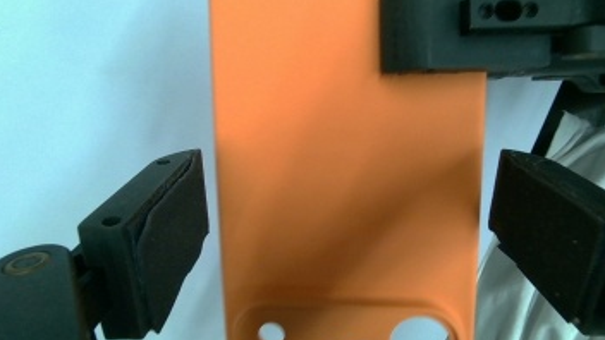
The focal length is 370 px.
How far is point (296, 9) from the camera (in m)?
0.094
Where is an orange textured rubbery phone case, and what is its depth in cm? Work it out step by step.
Position in the image: (349, 141)
Edge pixels: (219, 171), (478, 171)
Apparent span = 478 − 219 = 259 px
True span ≈ 6.8 cm
Distance from the camera = focal length × true span ÷ apparent span = 370 × 6.8 ÷ 259 = 9.7 cm
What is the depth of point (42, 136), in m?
0.148
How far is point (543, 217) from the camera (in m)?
0.078
